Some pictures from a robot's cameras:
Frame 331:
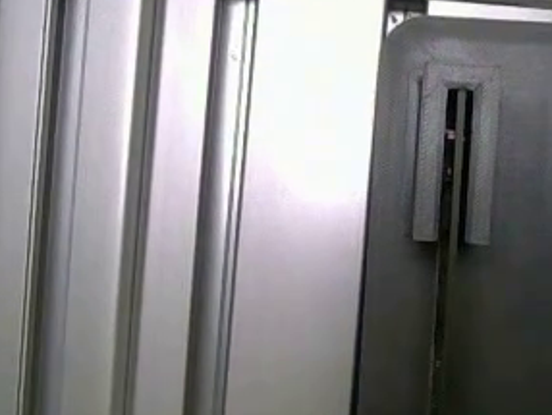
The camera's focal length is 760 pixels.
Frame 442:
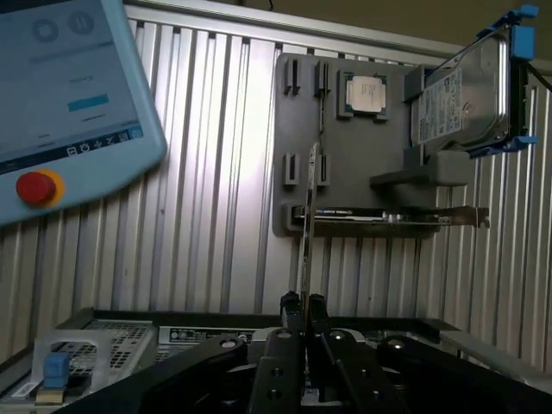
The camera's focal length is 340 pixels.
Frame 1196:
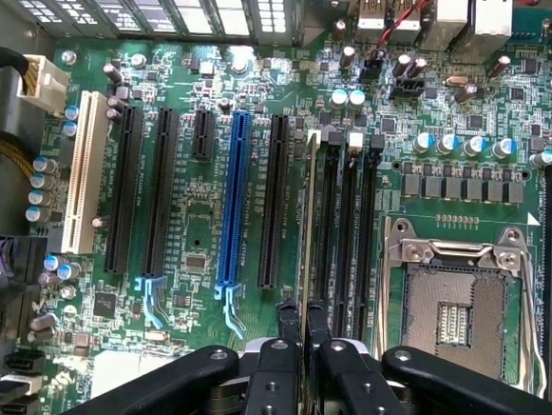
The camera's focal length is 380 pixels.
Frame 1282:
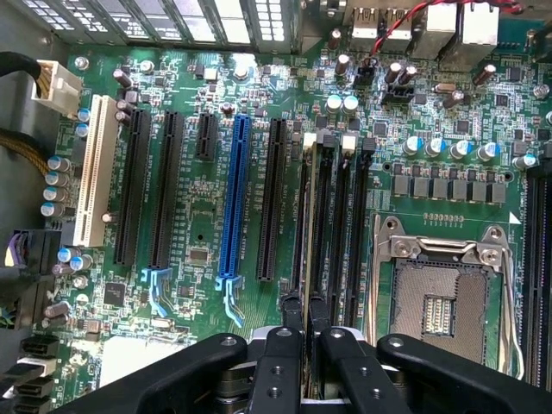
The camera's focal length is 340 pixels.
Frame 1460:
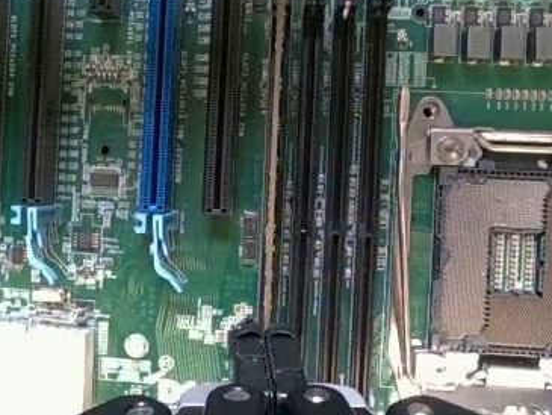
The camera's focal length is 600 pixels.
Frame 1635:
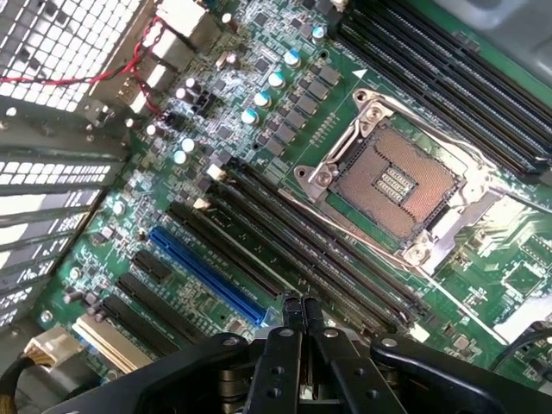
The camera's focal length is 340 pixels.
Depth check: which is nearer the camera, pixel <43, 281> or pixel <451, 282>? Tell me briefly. Going with pixel <451, 282>.
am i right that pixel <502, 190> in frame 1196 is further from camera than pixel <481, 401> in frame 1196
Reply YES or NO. YES
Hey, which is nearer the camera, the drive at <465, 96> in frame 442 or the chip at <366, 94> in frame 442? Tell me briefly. It's the drive.
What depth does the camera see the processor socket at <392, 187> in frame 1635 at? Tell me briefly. Roughly 20.0cm.
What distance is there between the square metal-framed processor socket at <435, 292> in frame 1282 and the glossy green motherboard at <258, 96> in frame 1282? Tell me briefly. Close to 15.0cm.
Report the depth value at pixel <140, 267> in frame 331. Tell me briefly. I'd estimate 18.8cm.
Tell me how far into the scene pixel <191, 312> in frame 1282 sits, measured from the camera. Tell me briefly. Its depth is about 19.4cm.
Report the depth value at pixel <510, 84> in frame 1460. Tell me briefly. Looks like 19.8cm.
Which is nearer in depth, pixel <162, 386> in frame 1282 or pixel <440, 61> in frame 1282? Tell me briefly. Going with pixel <162, 386> in frame 1282.
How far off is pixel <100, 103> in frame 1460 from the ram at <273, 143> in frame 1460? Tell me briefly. My estimate is 6.1cm.
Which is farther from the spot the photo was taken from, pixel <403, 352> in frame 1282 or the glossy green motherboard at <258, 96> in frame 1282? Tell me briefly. The glossy green motherboard at <258, 96> in frame 1282 lies farther out.
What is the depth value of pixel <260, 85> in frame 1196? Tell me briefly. About 20.8cm.
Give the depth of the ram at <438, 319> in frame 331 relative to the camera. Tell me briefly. Roughly 16.5cm.
